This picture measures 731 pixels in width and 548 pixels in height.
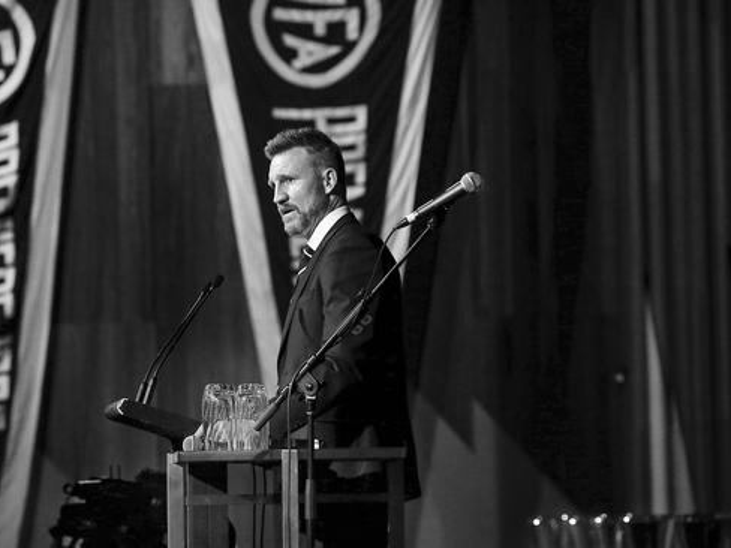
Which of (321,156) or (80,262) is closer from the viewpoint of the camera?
(321,156)

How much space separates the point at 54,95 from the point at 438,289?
1788 mm

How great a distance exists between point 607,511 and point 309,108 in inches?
81.7

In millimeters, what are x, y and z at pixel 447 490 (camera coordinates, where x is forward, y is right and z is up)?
(12689, 340, -901)

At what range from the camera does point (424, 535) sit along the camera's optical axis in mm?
12649

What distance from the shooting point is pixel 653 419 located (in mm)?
12621

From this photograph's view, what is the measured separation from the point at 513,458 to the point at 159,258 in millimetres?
1701

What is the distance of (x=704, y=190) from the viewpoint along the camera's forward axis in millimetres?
12778

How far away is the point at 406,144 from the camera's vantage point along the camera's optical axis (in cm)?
1260

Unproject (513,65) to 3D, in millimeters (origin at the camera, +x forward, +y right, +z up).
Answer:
(12807, 620, 878)

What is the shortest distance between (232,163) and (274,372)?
2.90 feet

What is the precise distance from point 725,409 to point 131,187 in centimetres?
266

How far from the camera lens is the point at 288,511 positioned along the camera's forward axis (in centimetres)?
676

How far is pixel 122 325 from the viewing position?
1272 cm

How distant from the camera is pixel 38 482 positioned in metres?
12.5

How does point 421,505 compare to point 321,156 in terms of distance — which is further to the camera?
point 421,505

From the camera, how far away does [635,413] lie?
497 inches

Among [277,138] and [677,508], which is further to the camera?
[677,508]

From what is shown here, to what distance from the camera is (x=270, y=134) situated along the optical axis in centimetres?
1264

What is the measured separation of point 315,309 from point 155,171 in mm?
5394

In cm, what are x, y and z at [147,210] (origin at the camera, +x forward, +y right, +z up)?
(1283, -92, 27)
